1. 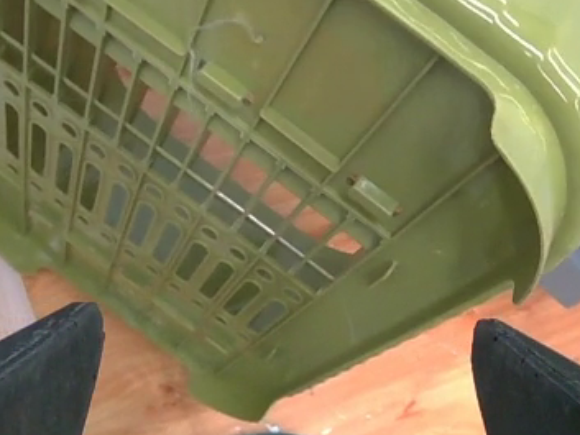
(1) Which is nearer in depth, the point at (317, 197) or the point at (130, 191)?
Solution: point at (317, 197)
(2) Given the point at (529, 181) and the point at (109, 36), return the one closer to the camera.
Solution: point at (529, 181)
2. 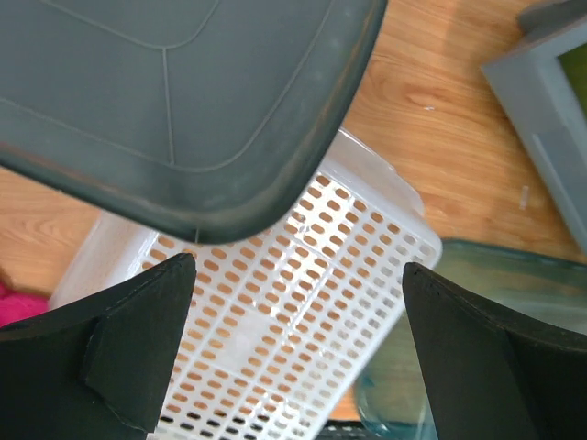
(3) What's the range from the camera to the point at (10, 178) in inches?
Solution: 11.1
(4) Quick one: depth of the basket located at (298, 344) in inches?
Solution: 10.1
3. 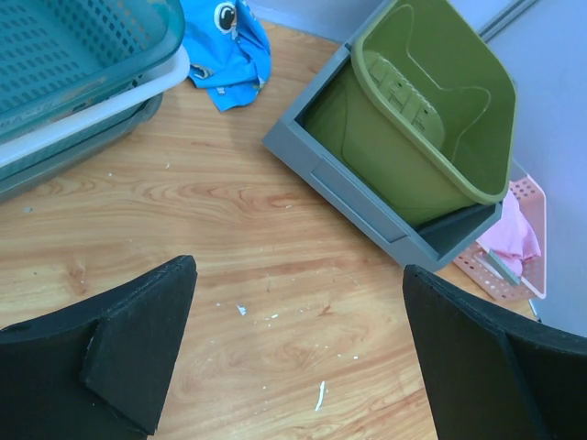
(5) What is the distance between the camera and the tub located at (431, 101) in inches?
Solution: 28.8
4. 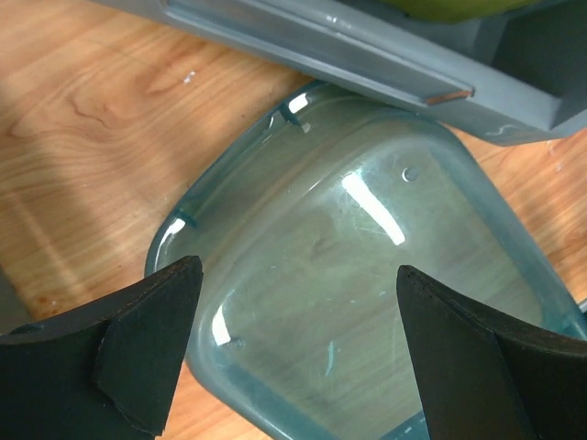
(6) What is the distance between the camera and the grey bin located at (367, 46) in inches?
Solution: 6.3
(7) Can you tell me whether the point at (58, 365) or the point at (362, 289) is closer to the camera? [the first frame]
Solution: point at (58, 365)
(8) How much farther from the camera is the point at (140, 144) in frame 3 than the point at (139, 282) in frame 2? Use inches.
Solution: 12.1
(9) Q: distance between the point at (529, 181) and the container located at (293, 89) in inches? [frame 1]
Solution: 3.2
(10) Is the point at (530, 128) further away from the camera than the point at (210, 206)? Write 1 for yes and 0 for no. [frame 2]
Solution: 1
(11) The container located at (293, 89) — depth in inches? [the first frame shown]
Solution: 8.4
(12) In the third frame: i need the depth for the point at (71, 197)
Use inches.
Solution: 14.0
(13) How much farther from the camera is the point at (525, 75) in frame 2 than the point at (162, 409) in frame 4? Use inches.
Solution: 6.4
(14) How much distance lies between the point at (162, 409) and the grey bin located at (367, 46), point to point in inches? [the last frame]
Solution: 6.5
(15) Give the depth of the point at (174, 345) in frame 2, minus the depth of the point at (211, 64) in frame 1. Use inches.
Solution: -3.7
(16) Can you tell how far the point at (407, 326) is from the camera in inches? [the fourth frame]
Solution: 5.2
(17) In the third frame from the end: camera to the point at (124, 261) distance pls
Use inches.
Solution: 8.6
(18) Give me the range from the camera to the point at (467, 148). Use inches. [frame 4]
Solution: 11.2
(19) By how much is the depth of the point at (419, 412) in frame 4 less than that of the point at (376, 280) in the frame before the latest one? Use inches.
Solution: 7.3
